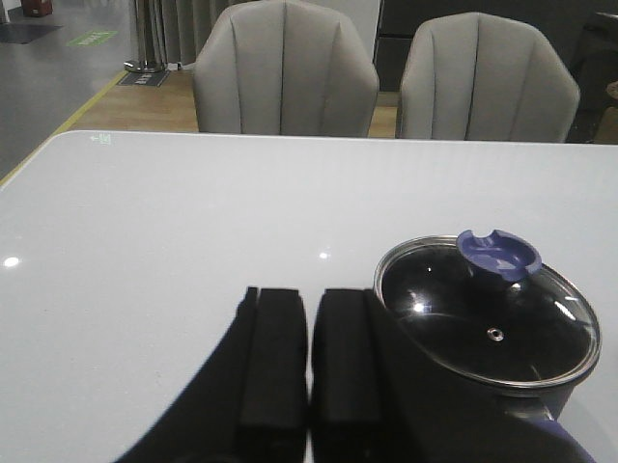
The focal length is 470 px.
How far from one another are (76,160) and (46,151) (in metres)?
0.060

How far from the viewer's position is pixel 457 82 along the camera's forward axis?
4.261 feet

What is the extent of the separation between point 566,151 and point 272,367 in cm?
96.5

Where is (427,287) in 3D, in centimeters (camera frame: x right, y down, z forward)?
(9.7, 6.5, 39.4)

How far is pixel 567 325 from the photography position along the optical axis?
36.1cm

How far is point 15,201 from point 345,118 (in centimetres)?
83.6

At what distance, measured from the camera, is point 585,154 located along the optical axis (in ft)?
2.949

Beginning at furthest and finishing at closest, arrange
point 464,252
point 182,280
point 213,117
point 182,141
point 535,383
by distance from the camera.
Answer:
1. point 213,117
2. point 182,141
3. point 182,280
4. point 464,252
5. point 535,383

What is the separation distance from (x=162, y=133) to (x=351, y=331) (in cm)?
79.9

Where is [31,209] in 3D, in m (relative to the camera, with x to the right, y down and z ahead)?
(-0.357, 0.000, 0.612)

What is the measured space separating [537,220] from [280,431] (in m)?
0.684

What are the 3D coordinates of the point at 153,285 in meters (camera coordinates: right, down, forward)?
(-0.165, 0.080, 0.502)

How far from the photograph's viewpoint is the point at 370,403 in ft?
0.259

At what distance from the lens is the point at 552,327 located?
357 millimetres

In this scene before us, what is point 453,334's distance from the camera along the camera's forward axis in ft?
1.132

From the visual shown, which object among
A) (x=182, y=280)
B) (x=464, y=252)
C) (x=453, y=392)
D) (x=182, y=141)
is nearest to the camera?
(x=453, y=392)

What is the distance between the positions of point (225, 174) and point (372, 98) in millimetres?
615

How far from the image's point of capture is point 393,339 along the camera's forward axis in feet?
0.290

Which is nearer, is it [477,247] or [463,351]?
[463,351]

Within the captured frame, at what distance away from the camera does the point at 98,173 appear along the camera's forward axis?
706 mm

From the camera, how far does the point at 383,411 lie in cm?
7.7

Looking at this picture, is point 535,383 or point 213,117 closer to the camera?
point 535,383

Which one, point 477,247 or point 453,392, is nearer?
point 453,392
